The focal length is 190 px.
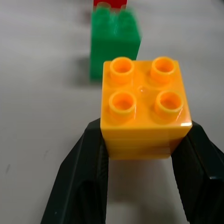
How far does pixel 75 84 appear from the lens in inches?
5.55

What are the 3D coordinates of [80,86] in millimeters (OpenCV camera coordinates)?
(-24, -20, 141)

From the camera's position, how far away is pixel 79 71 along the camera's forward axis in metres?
0.150

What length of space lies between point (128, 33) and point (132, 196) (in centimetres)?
9.8

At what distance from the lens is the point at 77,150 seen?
0.235 feet

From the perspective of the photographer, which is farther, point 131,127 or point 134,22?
point 134,22

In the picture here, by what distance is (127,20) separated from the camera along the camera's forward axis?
128 mm

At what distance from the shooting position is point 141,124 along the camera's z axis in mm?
67

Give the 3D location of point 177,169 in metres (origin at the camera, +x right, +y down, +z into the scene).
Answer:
(0.029, 0.025, 0.079)

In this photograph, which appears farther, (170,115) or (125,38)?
(125,38)

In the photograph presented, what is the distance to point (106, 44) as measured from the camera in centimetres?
11.9

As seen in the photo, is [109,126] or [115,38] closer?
[109,126]

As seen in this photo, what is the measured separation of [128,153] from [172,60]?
0.150ft

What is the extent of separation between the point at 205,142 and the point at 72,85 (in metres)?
0.102

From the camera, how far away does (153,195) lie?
0.290 feet

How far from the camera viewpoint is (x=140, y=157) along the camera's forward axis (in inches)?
3.45

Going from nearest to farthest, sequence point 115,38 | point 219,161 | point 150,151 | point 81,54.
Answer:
point 219,161 < point 150,151 < point 115,38 < point 81,54

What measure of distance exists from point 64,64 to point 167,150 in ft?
0.362

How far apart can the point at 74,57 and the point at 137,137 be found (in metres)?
0.112

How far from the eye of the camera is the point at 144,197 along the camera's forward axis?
0.289 feet

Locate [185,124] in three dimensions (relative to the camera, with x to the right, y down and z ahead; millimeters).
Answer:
(27, 5, 66)

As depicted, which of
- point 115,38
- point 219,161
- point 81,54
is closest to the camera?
point 219,161
